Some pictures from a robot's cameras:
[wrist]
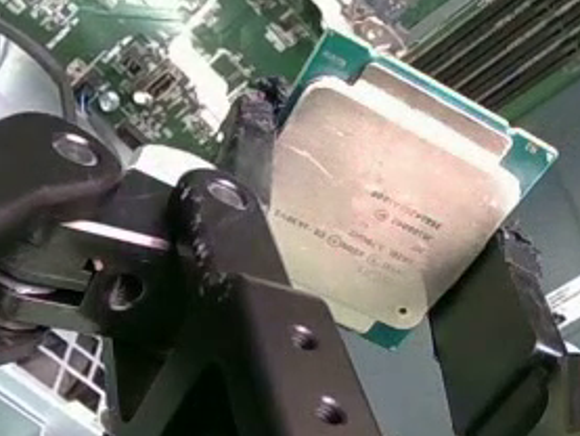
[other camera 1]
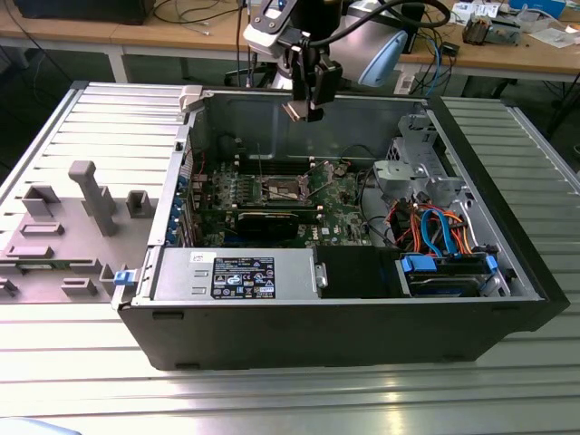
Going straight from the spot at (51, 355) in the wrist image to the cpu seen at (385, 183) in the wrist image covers 23.2 centimeters.
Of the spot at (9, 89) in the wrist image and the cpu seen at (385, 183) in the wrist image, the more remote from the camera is the spot at (9, 89) in the wrist image.
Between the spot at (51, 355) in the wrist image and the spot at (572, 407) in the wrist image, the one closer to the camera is the spot at (572, 407) in the wrist image.
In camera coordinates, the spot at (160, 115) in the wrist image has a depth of 34.1 centimeters.
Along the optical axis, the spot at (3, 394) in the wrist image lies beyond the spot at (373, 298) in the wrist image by 16.5 centimeters.
